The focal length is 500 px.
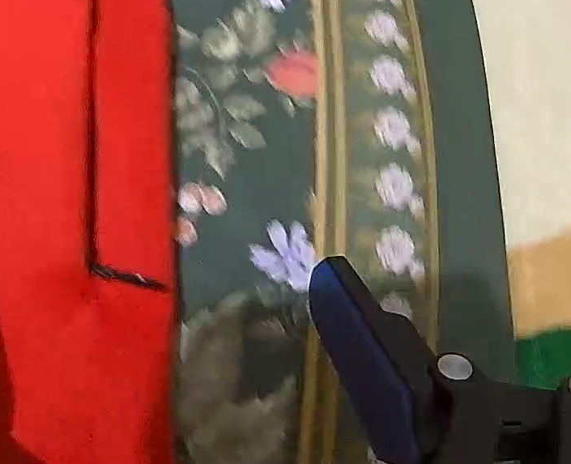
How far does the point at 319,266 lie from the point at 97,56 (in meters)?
0.084

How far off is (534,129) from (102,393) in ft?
0.483

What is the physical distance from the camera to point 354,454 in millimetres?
115

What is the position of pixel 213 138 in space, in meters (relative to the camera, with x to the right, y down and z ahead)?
(-0.020, -0.027, 0.139)

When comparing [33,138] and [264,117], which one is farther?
[264,117]

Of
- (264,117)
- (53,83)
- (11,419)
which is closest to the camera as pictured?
(11,419)

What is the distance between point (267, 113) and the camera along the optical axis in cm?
14.3

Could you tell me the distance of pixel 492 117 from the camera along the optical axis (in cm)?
14.9

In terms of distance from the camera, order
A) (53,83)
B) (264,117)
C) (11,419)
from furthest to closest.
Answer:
(264,117) > (53,83) > (11,419)

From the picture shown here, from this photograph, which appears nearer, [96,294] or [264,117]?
[96,294]

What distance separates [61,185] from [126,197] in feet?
0.056

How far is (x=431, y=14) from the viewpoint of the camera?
153 mm

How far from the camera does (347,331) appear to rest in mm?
102

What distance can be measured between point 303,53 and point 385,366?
0.335ft

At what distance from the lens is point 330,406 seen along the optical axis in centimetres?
11.8

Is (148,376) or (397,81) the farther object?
(397,81)

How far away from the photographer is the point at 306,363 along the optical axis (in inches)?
4.78

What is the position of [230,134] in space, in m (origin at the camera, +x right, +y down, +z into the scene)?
(-0.016, -0.028, 0.140)

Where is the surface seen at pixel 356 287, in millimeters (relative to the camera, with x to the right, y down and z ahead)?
(16, 12, 106)

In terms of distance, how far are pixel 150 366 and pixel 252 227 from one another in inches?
1.75

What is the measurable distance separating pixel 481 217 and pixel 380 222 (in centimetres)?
3.2

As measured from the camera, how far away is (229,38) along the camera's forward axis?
15.2 centimetres

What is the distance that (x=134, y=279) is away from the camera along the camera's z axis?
118 millimetres
